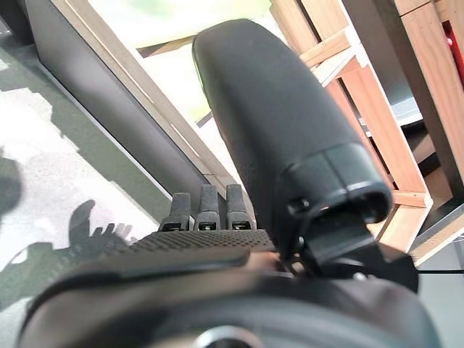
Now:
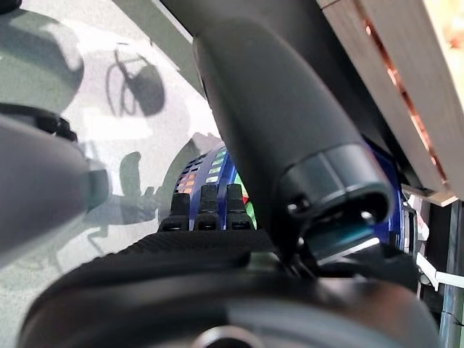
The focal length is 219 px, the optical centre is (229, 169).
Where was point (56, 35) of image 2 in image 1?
out of view
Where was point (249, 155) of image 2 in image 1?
on the gripper
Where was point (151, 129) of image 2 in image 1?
[63, 241]
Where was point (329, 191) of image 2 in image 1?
on the gripper
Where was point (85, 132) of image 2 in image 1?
out of view
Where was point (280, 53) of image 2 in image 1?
on the gripper
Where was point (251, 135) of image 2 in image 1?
on the gripper
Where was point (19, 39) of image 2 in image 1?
out of view
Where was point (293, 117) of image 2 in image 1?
on the gripper
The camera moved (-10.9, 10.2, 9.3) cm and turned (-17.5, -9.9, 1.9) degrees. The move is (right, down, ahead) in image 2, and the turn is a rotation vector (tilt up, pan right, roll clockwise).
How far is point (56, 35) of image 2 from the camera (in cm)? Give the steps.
Same point in image 1: out of view, so can't triangulate
Depth by eye ≈ 42.7 cm
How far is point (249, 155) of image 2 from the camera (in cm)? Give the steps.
Same point in image 1: it moves with the camera, so can't triangulate
Depth by eye ≈ 6.3 cm
